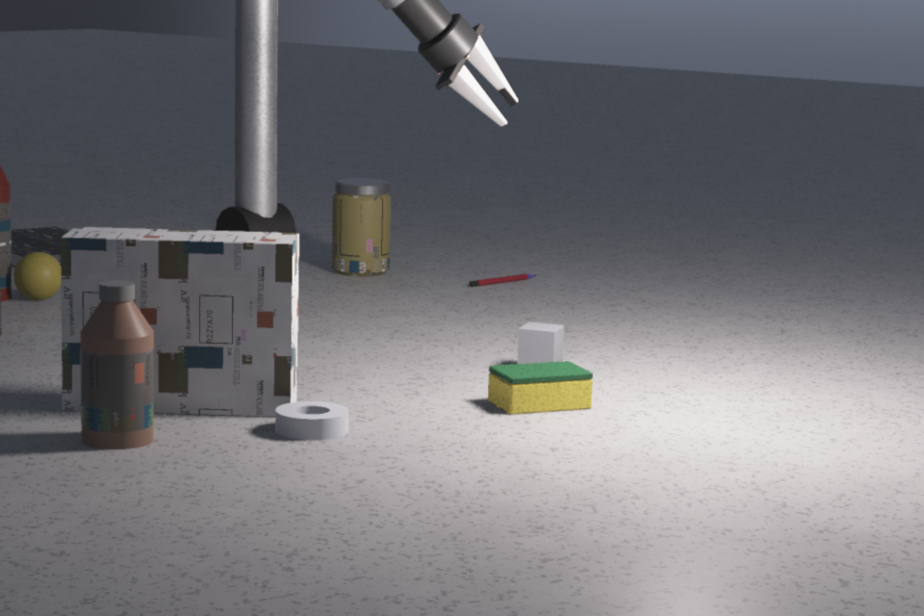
The vector from the sponge at (540, 387) to the box at (193, 313) has a length of 33 cm.
Seen from the camera, the sponge at (540, 387) lies at a depth of 181 cm.
The z-distance from the camera to the bottle at (116, 372) is 163 cm.
